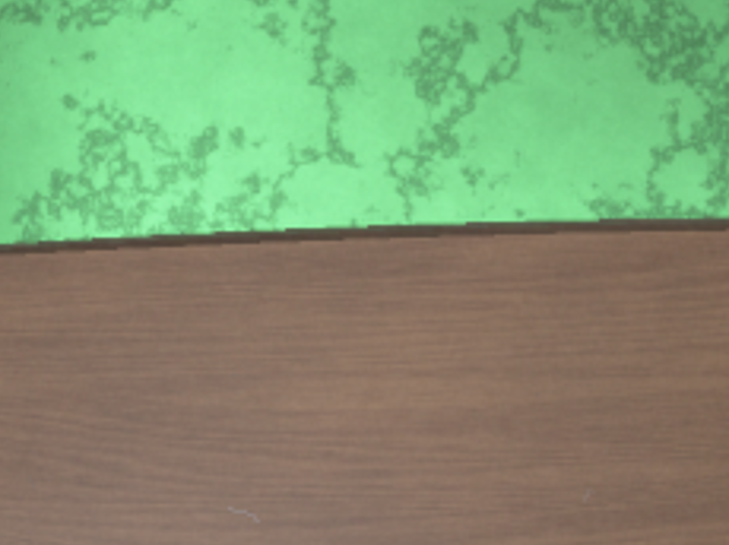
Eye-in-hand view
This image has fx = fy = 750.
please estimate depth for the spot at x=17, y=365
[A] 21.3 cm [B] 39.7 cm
A
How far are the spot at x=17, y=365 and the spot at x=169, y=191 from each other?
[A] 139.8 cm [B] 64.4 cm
B
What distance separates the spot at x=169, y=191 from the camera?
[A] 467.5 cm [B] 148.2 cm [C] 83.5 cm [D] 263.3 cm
C
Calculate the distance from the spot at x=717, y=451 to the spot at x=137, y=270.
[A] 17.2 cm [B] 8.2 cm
A
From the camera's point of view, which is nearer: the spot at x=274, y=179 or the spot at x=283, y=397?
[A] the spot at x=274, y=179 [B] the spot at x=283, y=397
B
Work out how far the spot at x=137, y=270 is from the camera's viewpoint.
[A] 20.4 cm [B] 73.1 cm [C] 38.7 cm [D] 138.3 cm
A
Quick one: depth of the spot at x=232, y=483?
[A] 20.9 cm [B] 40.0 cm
A
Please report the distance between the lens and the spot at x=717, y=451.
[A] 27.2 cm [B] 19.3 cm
B
